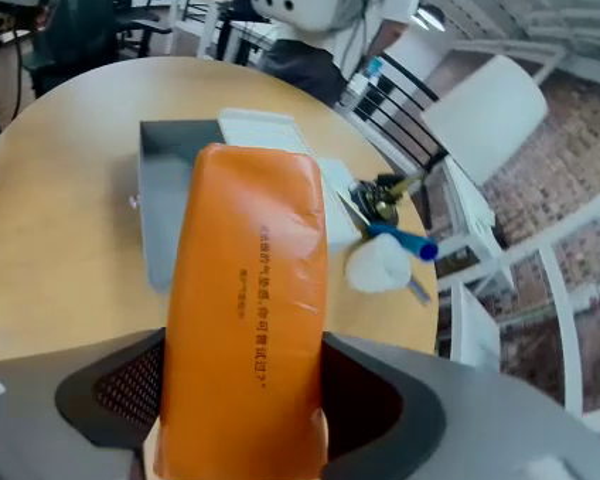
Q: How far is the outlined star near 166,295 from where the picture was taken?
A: no outlined star in this image
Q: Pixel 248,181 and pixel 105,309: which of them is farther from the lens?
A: pixel 105,309
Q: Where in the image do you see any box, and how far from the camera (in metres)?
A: 166,193, 0.269 metres
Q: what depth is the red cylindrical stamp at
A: no red cylindrical stamp in this image
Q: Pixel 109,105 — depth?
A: 0.271 metres
